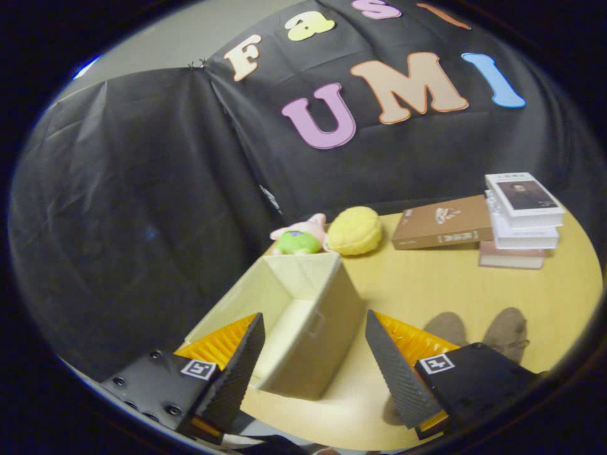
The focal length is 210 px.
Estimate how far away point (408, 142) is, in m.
0.676
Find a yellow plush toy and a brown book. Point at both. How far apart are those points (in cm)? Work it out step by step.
Yellow plush toy: at (355, 229), depth ≈ 55.2 cm
Brown book: at (451, 222), depth ≈ 44.6 cm
Gap across the image ≈ 23.7 cm
Depth gap = 55.2 − 44.6 = 10.6 cm
Distance = √(gap across the image² + depth gap²) = √(23.7² + 10.6²) = 26.0 cm
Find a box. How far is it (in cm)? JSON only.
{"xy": [296, 288], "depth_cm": 46.7}
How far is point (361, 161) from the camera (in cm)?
82.1
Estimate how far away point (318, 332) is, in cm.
25.7
